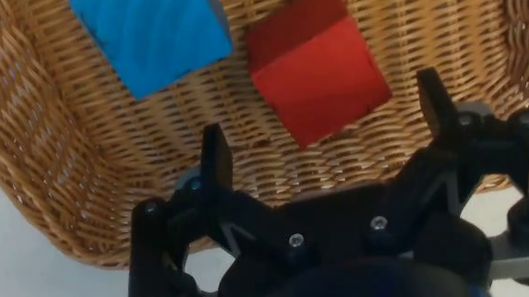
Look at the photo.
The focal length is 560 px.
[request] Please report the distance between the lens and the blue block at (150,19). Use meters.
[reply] 0.236 meters.
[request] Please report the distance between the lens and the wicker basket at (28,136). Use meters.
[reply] 0.286 meters.
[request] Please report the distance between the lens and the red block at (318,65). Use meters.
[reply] 0.246 meters.
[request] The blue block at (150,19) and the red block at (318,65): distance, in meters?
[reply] 0.074 meters.
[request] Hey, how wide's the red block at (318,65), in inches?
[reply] 1.9 inches.
